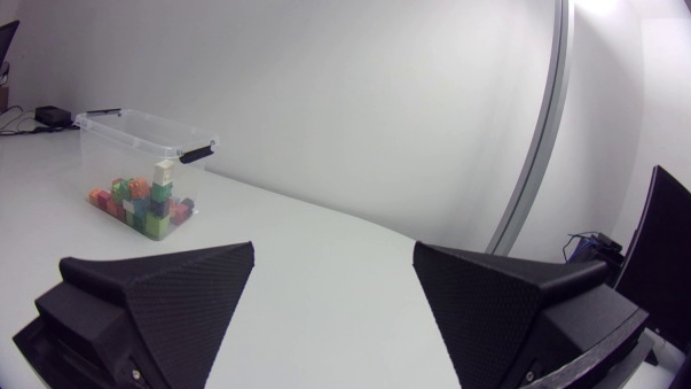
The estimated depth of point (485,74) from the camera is 70.1 centimetres.
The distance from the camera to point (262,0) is 59.5 centimetres.
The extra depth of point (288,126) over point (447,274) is 64.5 centimetres.
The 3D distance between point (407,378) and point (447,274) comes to 30.5 centimetres.
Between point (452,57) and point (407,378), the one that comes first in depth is point (407,378).
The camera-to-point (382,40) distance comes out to 66.1 centimetres.
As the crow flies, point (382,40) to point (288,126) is 37.9 centimetres.
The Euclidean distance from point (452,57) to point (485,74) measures 13.2 centimetres.
